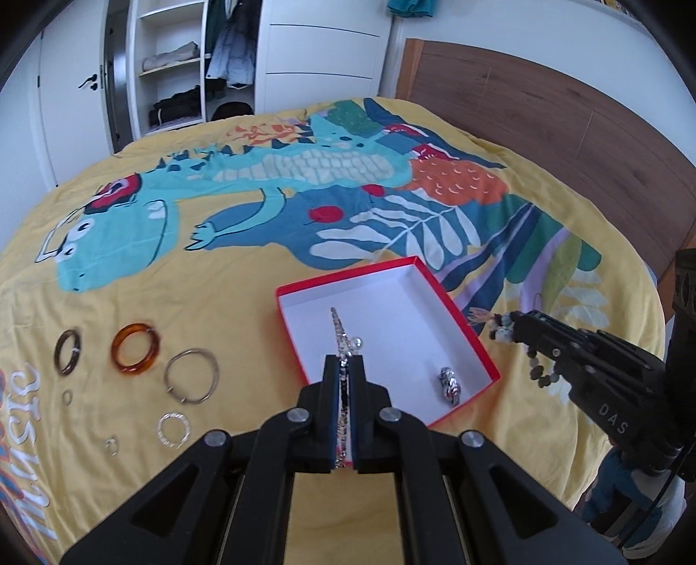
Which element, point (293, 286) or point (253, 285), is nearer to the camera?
point (293, 286)

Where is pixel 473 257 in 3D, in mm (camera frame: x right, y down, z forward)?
(226, -63, 429)

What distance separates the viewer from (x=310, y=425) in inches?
2.96

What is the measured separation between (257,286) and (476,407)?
0.32m

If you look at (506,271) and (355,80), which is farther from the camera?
(355,80)

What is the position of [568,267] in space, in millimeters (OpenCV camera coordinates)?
(395, -45, 349)

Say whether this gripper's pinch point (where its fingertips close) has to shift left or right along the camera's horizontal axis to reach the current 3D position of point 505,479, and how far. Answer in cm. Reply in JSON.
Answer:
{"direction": "right", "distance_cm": 4.2}

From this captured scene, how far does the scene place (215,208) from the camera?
0.45 meters

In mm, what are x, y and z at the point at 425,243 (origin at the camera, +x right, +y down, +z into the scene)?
(139, -87, 444)

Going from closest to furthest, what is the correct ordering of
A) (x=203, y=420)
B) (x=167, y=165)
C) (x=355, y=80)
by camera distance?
(x=203, y=420)
(x=167, y=165)
(x=355, y=80)

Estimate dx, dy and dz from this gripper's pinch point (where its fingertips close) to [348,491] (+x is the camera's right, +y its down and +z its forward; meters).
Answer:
(0.004, 0.154, 0.073)

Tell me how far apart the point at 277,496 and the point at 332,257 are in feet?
1.19

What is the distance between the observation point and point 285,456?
0.06 m

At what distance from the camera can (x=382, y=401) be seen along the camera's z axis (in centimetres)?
8.7

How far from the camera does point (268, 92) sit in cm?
106.6

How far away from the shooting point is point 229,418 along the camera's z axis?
23.6 cm

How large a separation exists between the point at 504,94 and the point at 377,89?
35.86 inches

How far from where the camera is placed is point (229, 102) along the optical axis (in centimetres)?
134.9

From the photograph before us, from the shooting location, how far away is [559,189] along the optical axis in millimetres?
437

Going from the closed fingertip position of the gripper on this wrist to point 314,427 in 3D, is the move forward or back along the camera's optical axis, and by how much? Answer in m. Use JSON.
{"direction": "back", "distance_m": 0.054}

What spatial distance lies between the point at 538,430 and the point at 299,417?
0.34 m

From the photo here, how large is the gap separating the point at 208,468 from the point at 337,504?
8.30 inches

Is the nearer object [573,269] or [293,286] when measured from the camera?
[293,286]

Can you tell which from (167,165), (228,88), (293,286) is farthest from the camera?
(228,88)

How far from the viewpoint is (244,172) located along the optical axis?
548mm

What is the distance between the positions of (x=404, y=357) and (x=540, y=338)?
0.19 meters

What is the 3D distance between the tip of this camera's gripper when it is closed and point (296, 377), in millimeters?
163
